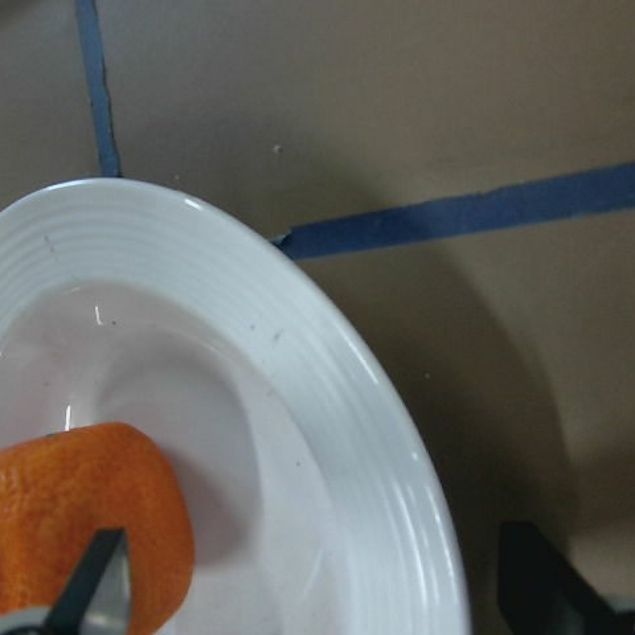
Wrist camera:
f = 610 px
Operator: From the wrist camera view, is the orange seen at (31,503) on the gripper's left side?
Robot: yes
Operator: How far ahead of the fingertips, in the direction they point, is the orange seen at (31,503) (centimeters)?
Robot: 0.7 cm
